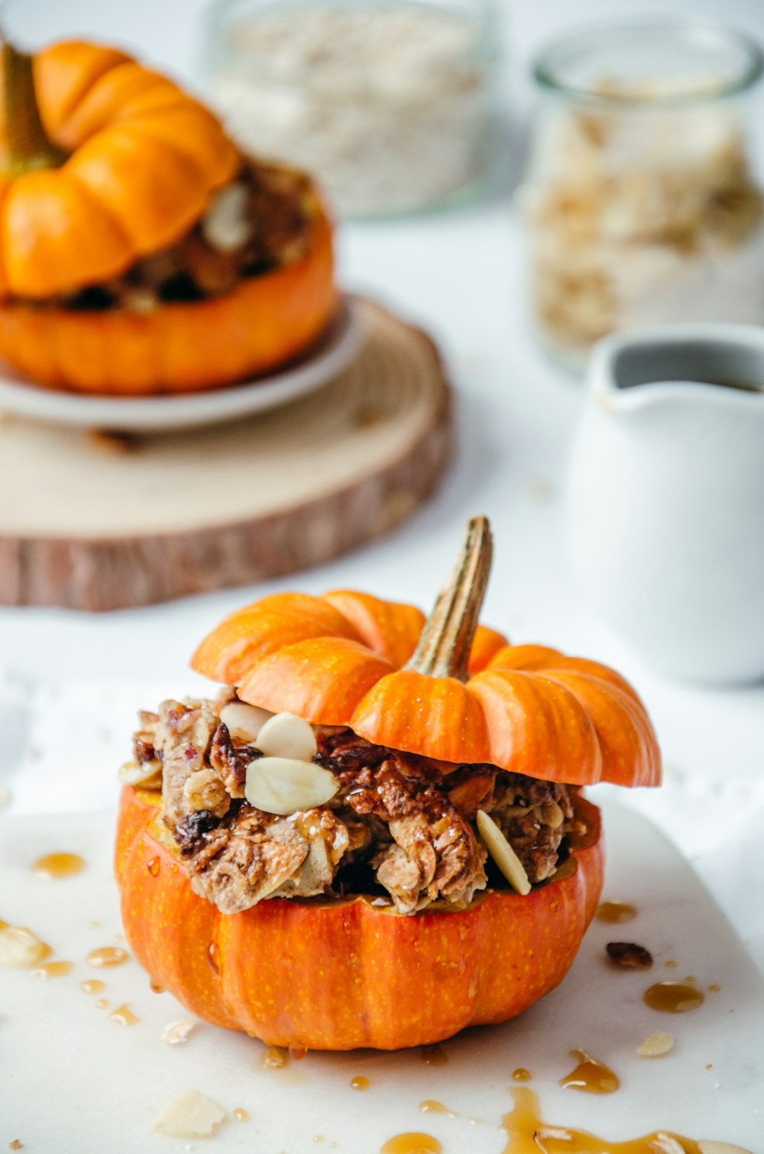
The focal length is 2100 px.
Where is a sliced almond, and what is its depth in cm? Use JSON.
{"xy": [287, 785], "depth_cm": 35.1}
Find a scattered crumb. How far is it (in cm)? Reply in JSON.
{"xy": [189, 1116], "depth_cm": 34.5}
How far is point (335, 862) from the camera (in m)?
0.347
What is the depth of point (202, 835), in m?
0.352
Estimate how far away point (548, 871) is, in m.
0.358
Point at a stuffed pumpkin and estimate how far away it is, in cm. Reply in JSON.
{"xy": [374, 818], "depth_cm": 35.8}
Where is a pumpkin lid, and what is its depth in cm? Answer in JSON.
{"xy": [438, 680], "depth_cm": 35.8}
